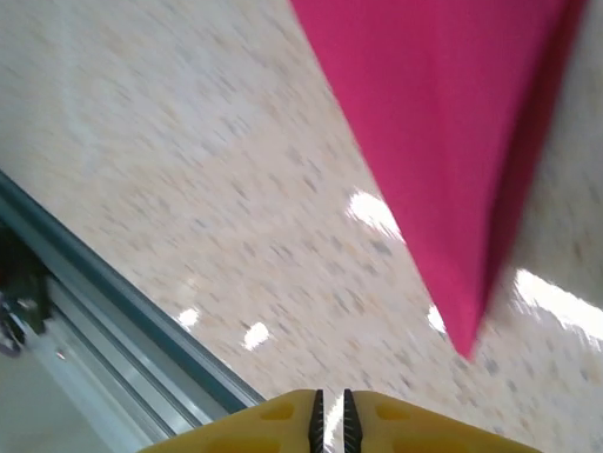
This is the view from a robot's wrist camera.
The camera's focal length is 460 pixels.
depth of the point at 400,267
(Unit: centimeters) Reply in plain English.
Seen from the camera, the point at 400,267 lies at a depth of 14.4 cm.
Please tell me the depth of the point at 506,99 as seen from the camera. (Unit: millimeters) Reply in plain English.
The point at 506,99 appears at a camera distance of 111 mm.
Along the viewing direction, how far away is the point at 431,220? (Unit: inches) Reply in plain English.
Looking through the camera, the point at 431,220 is about 5.2 in away.
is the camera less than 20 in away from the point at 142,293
Yes.
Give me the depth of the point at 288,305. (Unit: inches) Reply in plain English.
The point at 288,305 has a depth from the camera of 7.2 in.
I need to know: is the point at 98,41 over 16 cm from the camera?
Yes.
